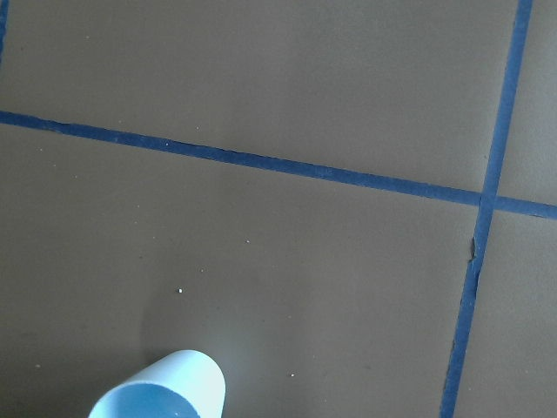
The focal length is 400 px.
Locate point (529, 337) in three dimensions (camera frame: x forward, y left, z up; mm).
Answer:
(295, -184, -95)

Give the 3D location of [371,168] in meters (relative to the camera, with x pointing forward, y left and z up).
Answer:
(0.303, -0.069, 0.029)

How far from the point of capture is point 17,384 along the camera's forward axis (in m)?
0.326

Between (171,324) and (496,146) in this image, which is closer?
(496,146)

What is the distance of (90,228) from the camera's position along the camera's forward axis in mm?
321

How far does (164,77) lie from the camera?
31.5cm

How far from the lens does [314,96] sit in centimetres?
30.6

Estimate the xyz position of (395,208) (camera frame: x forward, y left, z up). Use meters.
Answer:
(0.302, -0.087, -0.001)

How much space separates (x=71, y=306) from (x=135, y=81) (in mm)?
187

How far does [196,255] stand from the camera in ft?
1.031

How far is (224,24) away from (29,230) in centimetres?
22.6

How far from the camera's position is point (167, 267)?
0.316 meters

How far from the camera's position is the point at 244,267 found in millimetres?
312

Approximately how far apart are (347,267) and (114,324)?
189mm

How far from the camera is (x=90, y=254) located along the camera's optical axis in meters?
0.321

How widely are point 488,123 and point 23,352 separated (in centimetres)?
40.5

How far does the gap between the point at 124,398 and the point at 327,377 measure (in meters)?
0.145

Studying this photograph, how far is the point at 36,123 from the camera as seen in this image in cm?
32.3

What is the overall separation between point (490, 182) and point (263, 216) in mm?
170

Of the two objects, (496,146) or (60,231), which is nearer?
(496,146)
